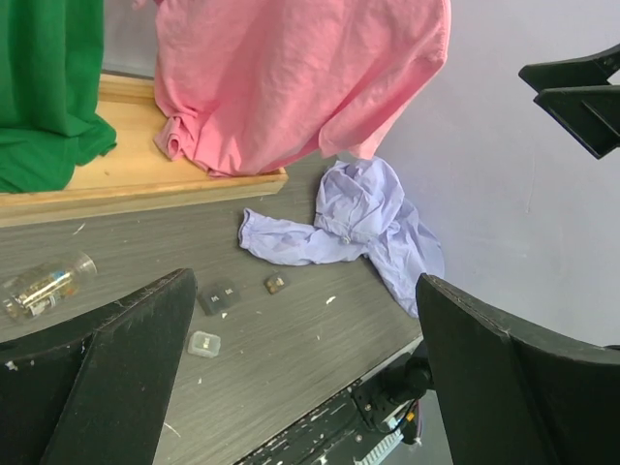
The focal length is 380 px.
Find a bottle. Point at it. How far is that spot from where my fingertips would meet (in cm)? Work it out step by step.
Where the fingertips would meet: at (304, 277), depth: about 14.9 cm
Bottle: at (35, 291), depth: about 41.5 cm
Forward = object depth - fingertip depth = 41.5 - 14.9 = 26.6 cm
Right of the fingertips: about -30.1 cm
Down from the fingertips: about 4.6 cm
Straight-line distance = sqrt(forward^2 + right^2 + down^2) = sqrt(26.6^2 + (-30.1)^2 + 4.6^2) = 40.4 cm
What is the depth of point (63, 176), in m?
0.531
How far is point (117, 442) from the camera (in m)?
0.089
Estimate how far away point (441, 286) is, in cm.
12.4
